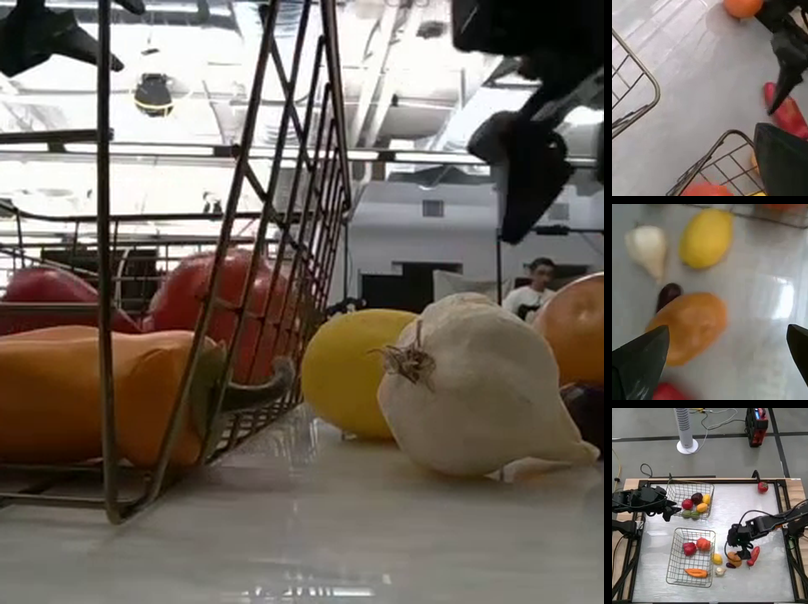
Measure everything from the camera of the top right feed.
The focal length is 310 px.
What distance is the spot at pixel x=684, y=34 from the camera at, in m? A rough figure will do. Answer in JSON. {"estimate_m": 0.57}
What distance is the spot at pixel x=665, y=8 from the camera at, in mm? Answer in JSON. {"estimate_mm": 574}
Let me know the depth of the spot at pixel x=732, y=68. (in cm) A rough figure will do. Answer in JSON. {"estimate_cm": 61}
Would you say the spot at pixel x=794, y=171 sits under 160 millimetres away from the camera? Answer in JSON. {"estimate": true}
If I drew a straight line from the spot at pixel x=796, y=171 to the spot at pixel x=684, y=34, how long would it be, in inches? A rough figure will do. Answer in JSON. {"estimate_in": 20}
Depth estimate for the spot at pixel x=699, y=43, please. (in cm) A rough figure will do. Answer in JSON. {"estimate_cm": 58}
